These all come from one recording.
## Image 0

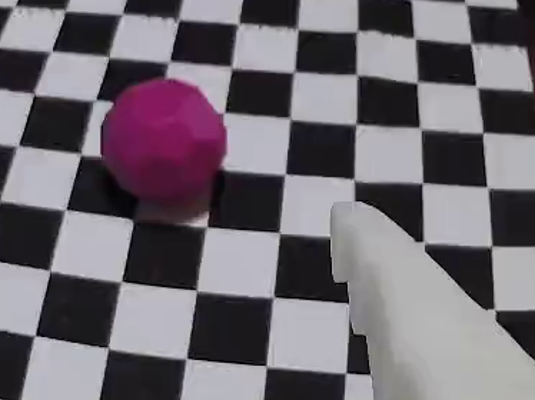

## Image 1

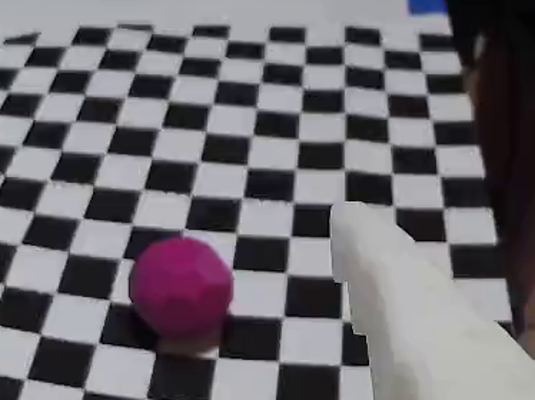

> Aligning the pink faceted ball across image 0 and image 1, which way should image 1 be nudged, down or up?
up
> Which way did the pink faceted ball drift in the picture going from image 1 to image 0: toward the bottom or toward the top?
toward the top
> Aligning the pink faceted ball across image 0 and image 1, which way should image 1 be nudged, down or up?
up
